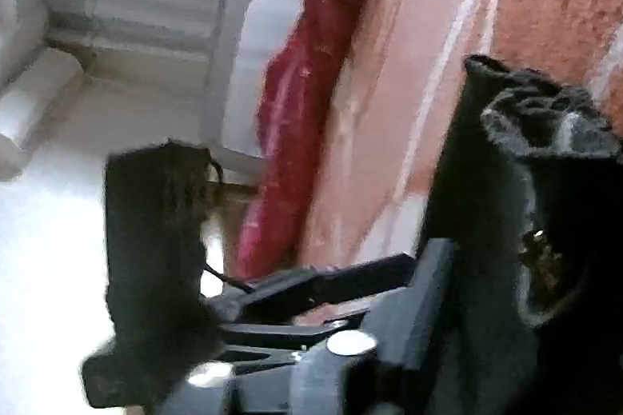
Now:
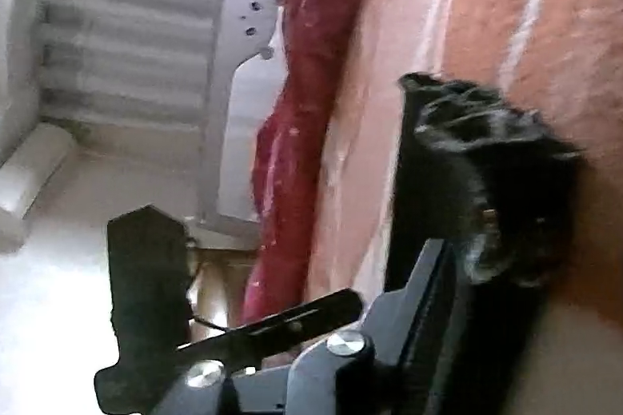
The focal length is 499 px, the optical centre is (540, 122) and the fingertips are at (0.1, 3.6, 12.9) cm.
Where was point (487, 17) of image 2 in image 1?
out of view
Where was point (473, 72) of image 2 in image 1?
[548, 58]
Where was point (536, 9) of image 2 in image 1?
out of view
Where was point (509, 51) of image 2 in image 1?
[611, 47]
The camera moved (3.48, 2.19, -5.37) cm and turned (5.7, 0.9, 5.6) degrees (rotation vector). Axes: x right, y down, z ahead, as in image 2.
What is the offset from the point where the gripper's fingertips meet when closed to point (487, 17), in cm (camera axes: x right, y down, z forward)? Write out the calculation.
In image 1: out of view, so can't triangulate
Depth ≈ 27.8 cm
Right of the camera = (x − centre x) × depth ÷ focal length = (487 − 540) × 27.8 ÷ 499 = -3.0 cm
Down from the camera = (y − centre y) × depth ÷ focal length = (17 − 122) × 27.8 ÷ 499 = -5.8 cm
Offset = (right, down, depth) − fingertips = (-3.0, -5.8, 27.8) − (0.1, 3.6, 12.9) = (-3.1, -9.4, 14.9) cm
If I closed now, would that point be between the fingertips? no
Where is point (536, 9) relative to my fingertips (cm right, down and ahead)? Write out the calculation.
In image 1: out of view, so can't triangulate
Depth ≈ 22.2 cm
Right of the camera = (x − centre x) × depth ÷ focal length = (536 − 540) × 22.2 ÷ 499 = -0.2 cm
Down from the camera = (y − centre y) × depth ÷ focal length = (9 − 122) × 22.2 ÷ 499 = -5.0 cm
Offset = (right, down, depth) − fingertips = (-0.2, -5.0, 22.2) − (0.1, 3.6, 12.9) = (-0.3, -8.6, 9.3) cm
If I closed now, would that point be between the fingertips? no
